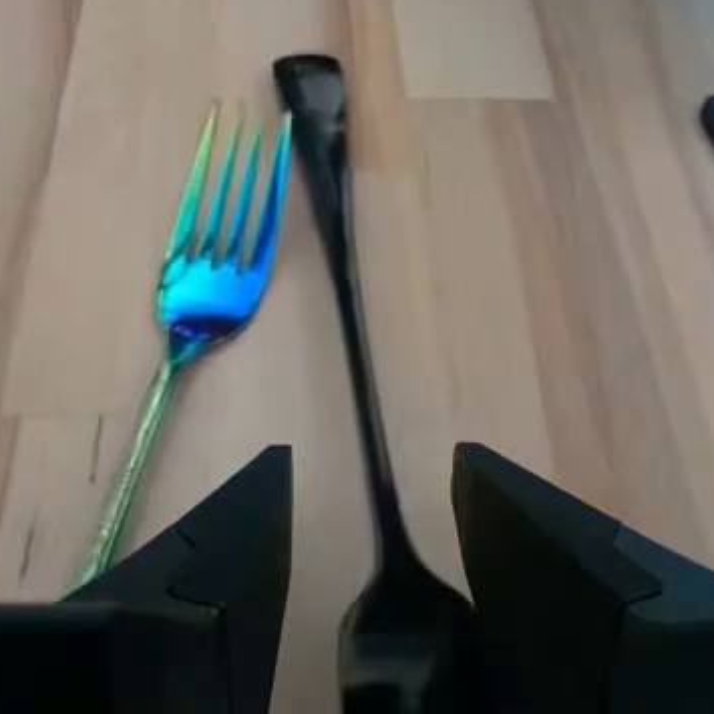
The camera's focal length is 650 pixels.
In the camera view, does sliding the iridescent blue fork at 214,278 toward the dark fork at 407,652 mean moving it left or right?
Right.
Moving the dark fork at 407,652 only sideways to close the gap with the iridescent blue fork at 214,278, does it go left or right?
Left.
